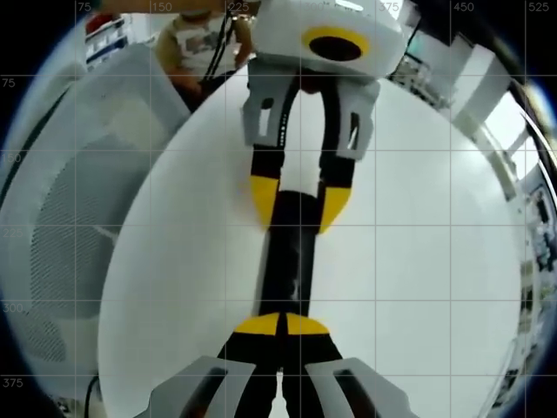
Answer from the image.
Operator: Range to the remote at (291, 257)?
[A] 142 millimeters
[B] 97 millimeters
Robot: [A]
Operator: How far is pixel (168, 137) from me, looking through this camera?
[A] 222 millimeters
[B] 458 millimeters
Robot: [A]
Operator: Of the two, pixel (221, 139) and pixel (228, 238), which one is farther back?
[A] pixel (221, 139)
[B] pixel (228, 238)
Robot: [A]
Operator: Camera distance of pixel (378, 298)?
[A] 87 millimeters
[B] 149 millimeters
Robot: [B]
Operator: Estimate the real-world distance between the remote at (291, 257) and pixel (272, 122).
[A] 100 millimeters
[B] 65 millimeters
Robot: [A]
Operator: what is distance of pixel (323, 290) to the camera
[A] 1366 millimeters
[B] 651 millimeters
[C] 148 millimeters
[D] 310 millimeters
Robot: [C]
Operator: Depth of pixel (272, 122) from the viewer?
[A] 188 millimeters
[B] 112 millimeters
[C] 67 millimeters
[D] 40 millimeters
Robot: [B]
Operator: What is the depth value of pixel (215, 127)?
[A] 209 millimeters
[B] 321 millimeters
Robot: [A]
